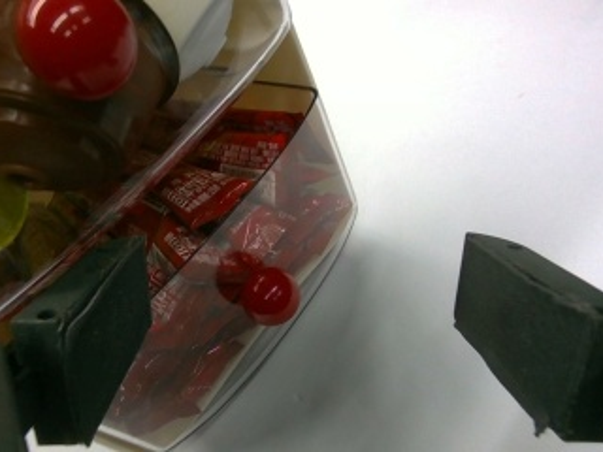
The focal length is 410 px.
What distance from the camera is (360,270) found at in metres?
0.18

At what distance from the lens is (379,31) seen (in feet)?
1.00

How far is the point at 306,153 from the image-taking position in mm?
142

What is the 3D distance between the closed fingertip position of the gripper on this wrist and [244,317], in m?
0.04

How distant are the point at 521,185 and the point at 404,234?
5.3 cm

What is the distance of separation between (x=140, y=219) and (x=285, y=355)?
0.08m

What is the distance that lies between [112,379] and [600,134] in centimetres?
21.0

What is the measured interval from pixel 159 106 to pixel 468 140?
161mm

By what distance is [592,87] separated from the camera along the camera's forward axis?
203 mm

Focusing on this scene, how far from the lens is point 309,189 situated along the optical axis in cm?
14.8

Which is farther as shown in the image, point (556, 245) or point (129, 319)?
point (556, 245)

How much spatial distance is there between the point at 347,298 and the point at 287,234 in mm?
49

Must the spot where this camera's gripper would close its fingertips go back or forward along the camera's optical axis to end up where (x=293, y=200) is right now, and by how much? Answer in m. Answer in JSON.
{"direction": "forward", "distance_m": 0.028}

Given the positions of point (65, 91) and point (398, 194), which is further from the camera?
point (398, 194)

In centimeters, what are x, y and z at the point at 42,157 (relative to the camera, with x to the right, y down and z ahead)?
(-5.0, -1.3, 7.5)

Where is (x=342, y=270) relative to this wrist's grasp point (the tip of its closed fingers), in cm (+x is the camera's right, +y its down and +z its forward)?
(1.7, 1.2, 7.1)

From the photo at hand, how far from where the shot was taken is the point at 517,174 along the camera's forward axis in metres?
0.19

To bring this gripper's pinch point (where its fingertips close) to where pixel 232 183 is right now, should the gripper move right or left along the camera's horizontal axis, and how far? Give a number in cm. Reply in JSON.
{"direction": "left", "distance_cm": 2.4}

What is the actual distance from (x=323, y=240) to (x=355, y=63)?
0.18 metres

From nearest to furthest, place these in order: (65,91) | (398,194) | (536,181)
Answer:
(65,91) → (536,181) → (398,194)

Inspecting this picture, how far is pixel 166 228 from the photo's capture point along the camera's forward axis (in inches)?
5.21

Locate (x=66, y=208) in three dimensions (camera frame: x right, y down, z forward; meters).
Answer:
(-0.055, -0.004, 0.092)

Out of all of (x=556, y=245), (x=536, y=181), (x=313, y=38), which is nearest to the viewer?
(x=556, y=245)

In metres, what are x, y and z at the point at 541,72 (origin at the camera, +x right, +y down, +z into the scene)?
(0.124, -0.080, 0.221)

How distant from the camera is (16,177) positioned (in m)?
0.08

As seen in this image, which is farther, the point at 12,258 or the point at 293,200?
the point at 293,200

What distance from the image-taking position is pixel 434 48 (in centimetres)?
26.8
